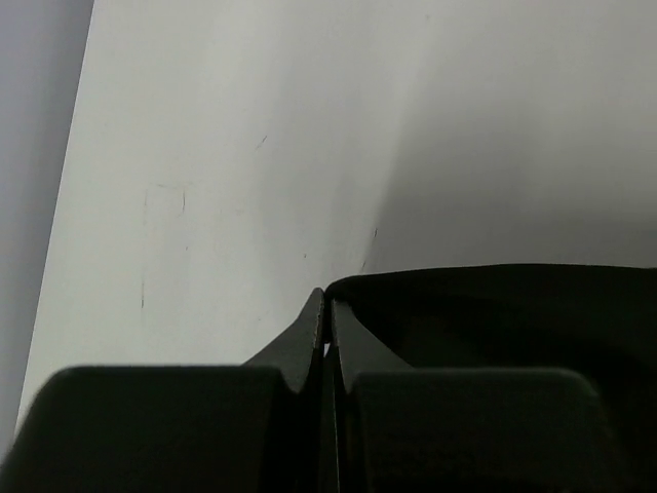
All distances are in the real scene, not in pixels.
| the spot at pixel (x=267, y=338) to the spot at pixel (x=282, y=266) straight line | 6cm |
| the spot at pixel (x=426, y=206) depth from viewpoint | 29cm |
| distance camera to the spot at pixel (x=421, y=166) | 29cm |
